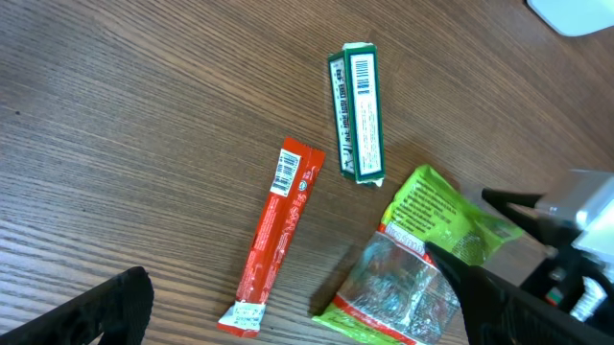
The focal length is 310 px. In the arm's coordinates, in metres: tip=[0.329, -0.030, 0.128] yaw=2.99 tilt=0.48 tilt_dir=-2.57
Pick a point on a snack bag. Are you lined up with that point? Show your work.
Snack bag: at (393, 307)
Where the gripper would land: (235, 192)
Gap right in the image ≈ 0.131 m
Gap up in the image ≈ -0.107 m
Image right, in the arm's axes = (cos(yaw), sin(yaw)) = (cos(2.99), sin(2.99)) = (-0.989, 0.151)
Image up, in the arm's axes = (-sin(yaw), cos(yaw)) = (-0.151, -0.989)
Move = gap right × image right + gap up × image up = 0.131 × (-0.989, 0.151) + (-0.107) × (-0.151, -0.989) = (-0.113, 0.126) m
New position = tip + move = (0.329, -0.030) + (-0.113, 0.126) = (0.216, 0.096) m
Length of the move = √((-0.113)² + 0.126²) = 0.169 m
Lined up (within 0.02 m)? 0.169 ≥ 0.02, so no
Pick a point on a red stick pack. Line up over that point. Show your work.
Red stick pack: at (301, 158)
Where the gripper would land: (235, 192)
Gap right in the image ≈ 0.050 m
Gap up in the image ≈ 0.024 m
Image right, in the arm's axes = (cos(yaw), sin(yaw)) = (cos(2.99), sin(2.99)) = (-0.989, 0.151)
Image up, in the arm's axes = (-sin(yaw), cos(yaw)) = (-0.151, -0.989)
Move = gap right × image right + gap up × image up = 0.050 × (-0.989, 0.151) + 0.024 × (-0.151, -0.989) = (-0.053, -0.016) m
New position = tip + move = (0.329, -0.030) + (-0.053, -0.016) = (0.276, -0.046) m
Length of the move = √((-0.053)² + (-0.016)²) = 0.055 m
Lined up before moving (within 0.02 m)? 0.055 ≥ 0.02, so no
